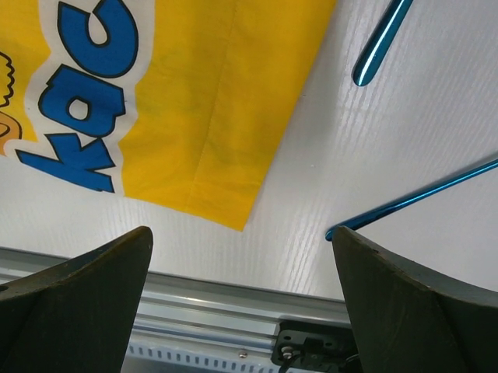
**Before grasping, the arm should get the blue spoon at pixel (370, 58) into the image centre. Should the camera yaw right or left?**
right

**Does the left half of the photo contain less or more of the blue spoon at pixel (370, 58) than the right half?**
less

